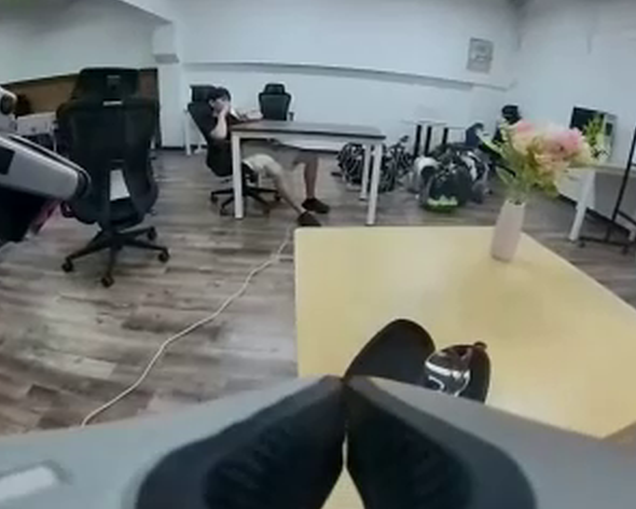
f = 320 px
What distance is the spot at pixel (565,50) from the camera at, in meters?
Answer:
about 3.29 m
Is the spot at pixel (184,42) nearer than 3 m to the camera or not? Answer yes or no.
Answer:
no
Of the spot at pixel (434,121) and the spot at pixel (300,132), which is a longer way from the camera?
Answer:
the spot at pixel (434,121)
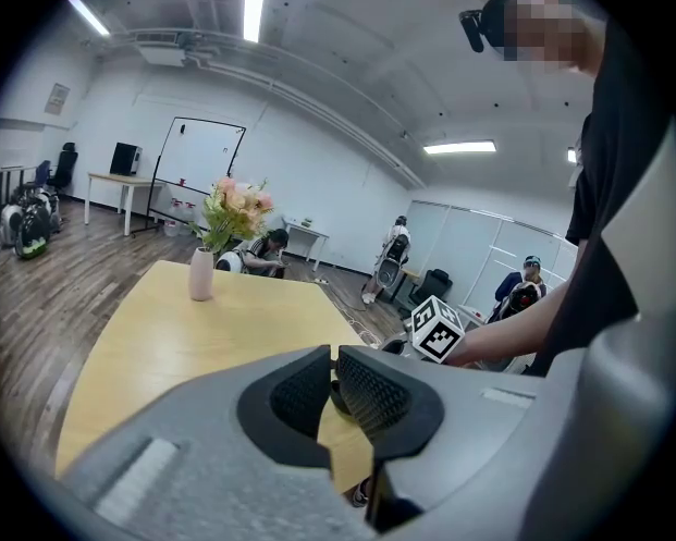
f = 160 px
What distance is the spot at pixel (305,124) from the camera at, in meters?
Answer:
about 2.54 m
Is the spot at pixel (299,372) nearer than 0.1 m to the camera or not? Answer yes or no.
Answer:
yes
Of the spot at pixel (331,128) and the spot at pixel (280,366), which is a longer way from the camera?
Answer:
the spot at pixel (331,128)
